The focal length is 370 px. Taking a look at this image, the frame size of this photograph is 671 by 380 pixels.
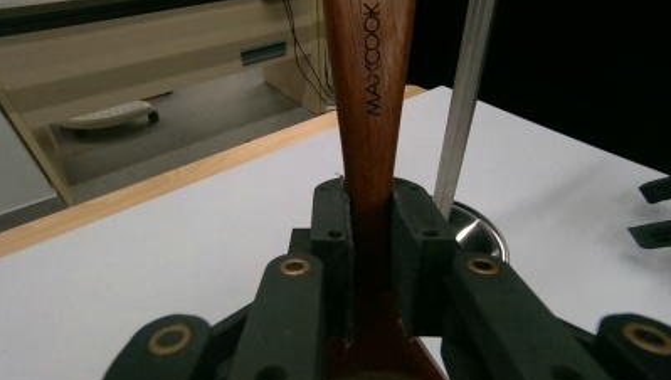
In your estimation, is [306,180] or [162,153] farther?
[162,153]

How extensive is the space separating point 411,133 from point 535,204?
0.201 metres

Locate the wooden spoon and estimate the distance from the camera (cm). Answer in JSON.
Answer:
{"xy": [370, 88], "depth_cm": 8.7}

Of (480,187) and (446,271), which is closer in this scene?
(446,271)

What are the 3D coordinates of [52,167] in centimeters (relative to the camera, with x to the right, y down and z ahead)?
(-95.9, -7.7, 120.8)

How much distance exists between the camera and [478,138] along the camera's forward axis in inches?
21.26

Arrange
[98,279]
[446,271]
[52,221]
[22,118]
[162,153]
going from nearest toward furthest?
1. [446,271]
2. [98,279]
3. [52,221]
4. [22,118]
5. [162,153]

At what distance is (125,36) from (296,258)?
1392 mm

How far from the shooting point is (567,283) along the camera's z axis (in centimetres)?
34.3

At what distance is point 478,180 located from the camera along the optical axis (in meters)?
0.463

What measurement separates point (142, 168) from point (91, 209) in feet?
3.765

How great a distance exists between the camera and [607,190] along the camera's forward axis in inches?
17.51

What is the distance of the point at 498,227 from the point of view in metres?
0.399

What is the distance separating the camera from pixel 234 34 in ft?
4.512

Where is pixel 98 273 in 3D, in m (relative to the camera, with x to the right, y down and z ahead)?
(-0.235, 0.082, 0.354)

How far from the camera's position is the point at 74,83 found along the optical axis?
1154 mm

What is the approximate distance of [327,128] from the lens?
593 millimetres

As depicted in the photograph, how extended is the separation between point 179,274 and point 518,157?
0.447 metres
